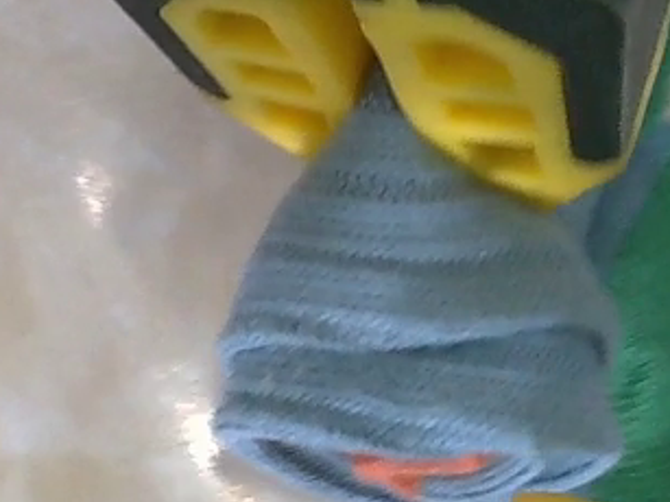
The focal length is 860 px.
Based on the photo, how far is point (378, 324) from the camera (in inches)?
3.90

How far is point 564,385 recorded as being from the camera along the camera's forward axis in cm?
10.3

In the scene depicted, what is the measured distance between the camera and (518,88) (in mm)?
84

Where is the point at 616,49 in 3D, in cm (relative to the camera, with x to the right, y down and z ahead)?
(2.3, -1.7, 7.3)

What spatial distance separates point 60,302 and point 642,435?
10.0 centimetres

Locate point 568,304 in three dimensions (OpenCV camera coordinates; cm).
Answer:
(2.7, 0.6, 10.4)

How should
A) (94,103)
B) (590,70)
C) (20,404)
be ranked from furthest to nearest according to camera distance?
1. (94,103)
2. (20,404)
3. (590,70)

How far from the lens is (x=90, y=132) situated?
0.159 m

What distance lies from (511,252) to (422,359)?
0.64 inches

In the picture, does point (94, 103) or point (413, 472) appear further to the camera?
point (94, 103)

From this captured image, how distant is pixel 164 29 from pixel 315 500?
80 mm

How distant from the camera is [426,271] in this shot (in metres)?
0.101

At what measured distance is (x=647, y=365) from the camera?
14.9 centimetres

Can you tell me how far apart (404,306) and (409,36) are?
32 millimetres

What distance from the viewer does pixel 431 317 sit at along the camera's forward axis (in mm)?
99

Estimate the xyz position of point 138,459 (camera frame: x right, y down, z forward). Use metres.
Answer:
(-0.032, 0.034, 0.139)

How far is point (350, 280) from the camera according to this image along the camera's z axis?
101 mm

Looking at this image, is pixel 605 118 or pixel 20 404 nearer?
pixel 605 118

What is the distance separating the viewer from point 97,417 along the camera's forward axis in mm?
141

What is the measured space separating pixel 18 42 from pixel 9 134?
0.021 meters

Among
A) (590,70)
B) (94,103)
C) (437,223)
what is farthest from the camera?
(94,103)

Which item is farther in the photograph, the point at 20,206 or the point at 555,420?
the point at 20,206
